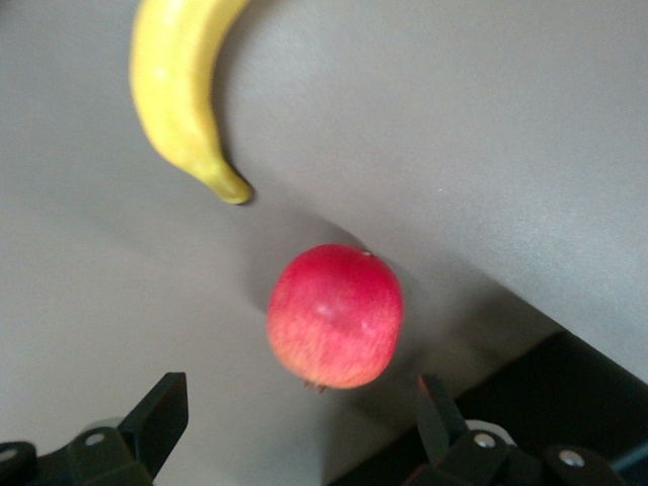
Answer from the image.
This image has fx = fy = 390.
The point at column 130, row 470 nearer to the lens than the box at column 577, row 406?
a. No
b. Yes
b

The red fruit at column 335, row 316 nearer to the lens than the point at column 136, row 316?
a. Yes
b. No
a

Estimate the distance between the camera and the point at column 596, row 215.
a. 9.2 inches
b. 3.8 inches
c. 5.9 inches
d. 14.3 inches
a

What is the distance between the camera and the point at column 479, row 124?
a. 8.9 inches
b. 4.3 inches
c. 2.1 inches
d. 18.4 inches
a

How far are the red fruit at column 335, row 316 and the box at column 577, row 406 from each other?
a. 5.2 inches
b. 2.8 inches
a

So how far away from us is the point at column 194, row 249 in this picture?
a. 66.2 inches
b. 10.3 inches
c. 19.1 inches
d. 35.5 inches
b

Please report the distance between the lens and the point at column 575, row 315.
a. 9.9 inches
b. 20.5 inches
a

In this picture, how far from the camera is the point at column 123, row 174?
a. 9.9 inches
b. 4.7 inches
a

